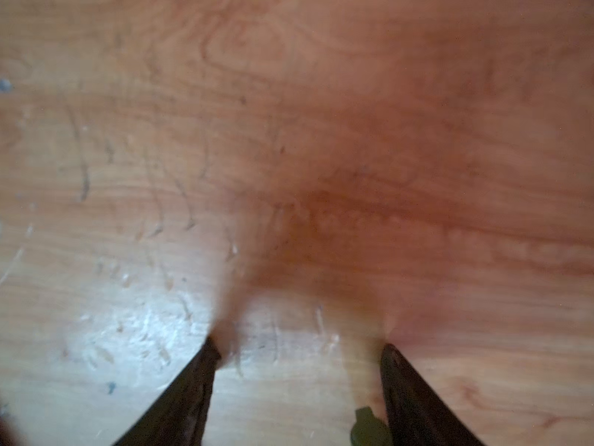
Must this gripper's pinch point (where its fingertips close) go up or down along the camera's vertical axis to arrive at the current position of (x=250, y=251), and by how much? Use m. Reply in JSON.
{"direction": "up", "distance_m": 0.039}

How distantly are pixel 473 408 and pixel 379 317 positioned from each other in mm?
59

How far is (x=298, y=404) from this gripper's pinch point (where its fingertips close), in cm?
2.3

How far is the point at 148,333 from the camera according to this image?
0.315 feet

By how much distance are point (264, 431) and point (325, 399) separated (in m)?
0.03

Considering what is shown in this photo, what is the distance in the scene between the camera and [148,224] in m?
0.09

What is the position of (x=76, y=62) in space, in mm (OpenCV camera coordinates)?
(-65, -45, 73)

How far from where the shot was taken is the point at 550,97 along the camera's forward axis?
0.07 metres

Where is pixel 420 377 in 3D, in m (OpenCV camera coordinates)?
(0.037, 0.043, 0.076)

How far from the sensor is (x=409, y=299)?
0.09m

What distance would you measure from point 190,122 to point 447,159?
0.270 ft

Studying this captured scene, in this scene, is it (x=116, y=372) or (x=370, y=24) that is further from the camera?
(x=116, y=372)

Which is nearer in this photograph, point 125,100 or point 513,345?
point 125,100

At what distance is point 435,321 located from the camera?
0.10 m

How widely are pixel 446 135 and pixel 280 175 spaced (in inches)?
2.13

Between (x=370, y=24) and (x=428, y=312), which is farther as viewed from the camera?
(x=428, y=312)

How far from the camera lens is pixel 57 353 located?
0.322 feet

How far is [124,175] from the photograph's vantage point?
81 mm

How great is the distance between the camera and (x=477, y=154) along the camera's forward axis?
80 mm

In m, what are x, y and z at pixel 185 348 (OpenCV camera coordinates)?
(-0.043, 0.045, 0.098)

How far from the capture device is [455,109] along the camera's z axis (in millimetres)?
76

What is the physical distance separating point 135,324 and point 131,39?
90mm

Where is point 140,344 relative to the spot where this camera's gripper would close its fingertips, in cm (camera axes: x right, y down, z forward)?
(-5.9, -0.4, 0.2)

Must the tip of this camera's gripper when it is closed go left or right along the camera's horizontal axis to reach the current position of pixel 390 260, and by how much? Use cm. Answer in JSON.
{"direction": "right", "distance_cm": 3.4}
